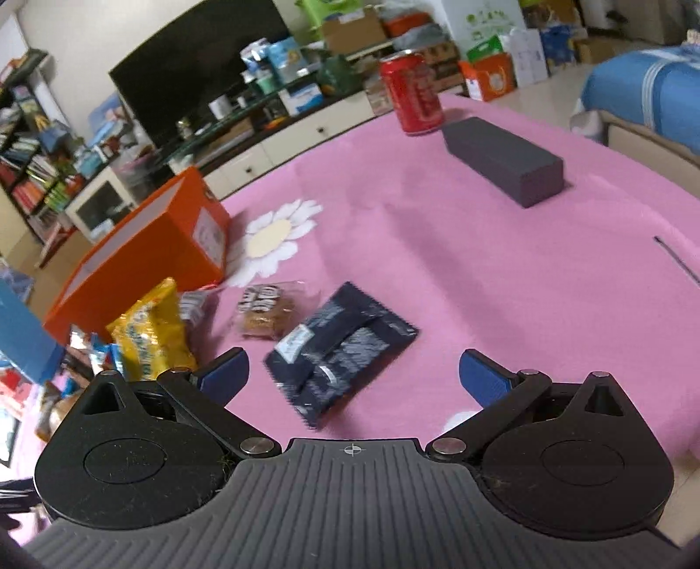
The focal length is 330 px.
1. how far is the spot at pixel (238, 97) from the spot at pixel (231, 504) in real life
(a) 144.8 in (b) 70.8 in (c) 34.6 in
(b)
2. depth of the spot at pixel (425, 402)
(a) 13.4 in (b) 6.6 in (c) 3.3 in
(b)
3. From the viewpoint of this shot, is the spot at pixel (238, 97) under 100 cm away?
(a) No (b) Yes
(a)
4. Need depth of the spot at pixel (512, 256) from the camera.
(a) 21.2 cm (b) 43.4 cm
(a)
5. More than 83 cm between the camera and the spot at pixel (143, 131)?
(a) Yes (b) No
(a)
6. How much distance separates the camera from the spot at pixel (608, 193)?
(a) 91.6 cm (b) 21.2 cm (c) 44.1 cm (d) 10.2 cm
(b)
